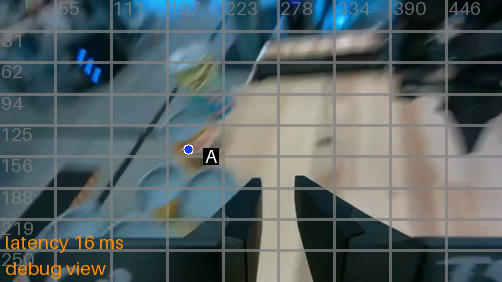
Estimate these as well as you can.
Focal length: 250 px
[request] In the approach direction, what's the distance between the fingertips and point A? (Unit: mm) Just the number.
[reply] 191
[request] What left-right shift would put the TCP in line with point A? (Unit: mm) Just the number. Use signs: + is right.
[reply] -90
